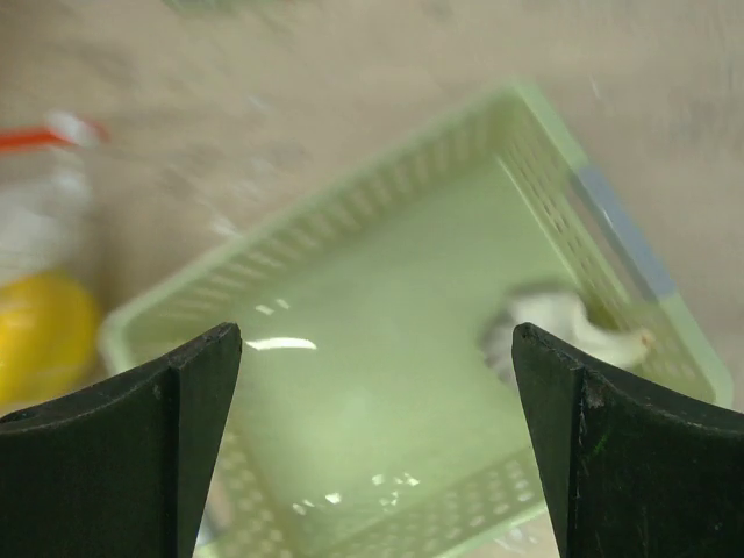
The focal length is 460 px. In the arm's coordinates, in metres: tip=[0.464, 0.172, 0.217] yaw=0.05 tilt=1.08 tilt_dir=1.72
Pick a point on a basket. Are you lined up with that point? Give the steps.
Basket: at (376, 442)
Where the gripper would land if lowered vertically: (427, 351)
Gap right in the picture ≈ -0.039 m
Gap up in the picture ≈ -0.065 m
Picture right, in the arm's axes = (cos(yaw), sin(yaw)) = (cos(0.05), sin(0.05)) = (0.999, 0.050)
Picture up, in the arm's axes = (-sin(yaw), cos(yaw)) = (-0.050, 0.999)
Move = gap right × picture right + gap up × picture up = -0.039 × (0.999, 0.050) + (-0.065) × (-0.050, 0.999) = (-0.036, -0.067) m
Goal = tip + move = (0.464, 0.172) + (-0.036, -0.067) = (0.428, 0.105) m
Distance to move = √((-0.036)² + (-0.067)²) = 0.076 m
Lined up (within 0.02 m)? 0.076 ≥ 0.02, so no
